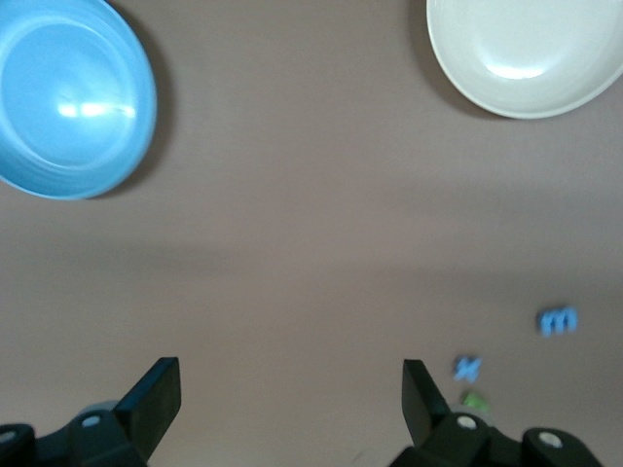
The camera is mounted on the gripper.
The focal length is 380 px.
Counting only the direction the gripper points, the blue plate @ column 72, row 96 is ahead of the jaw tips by 21.8 cm.
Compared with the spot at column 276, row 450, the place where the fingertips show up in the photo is higher.
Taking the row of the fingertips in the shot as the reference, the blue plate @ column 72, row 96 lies above it.
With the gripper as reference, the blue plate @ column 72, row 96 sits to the left.
